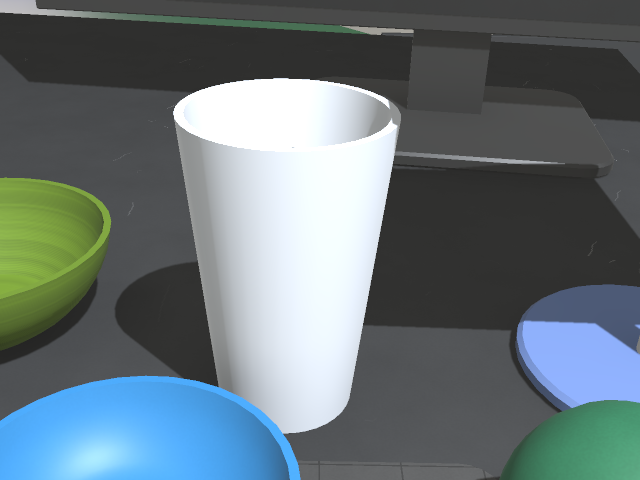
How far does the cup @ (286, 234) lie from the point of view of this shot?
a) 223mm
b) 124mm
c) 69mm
a)
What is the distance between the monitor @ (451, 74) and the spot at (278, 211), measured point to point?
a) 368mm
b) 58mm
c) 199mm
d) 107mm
a)
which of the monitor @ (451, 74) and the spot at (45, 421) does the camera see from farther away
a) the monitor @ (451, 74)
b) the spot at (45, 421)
a)
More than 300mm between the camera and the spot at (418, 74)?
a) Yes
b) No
a)
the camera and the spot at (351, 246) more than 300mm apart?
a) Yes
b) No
b)
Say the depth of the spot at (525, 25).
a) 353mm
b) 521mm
b)
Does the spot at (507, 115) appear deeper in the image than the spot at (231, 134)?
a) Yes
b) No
a)
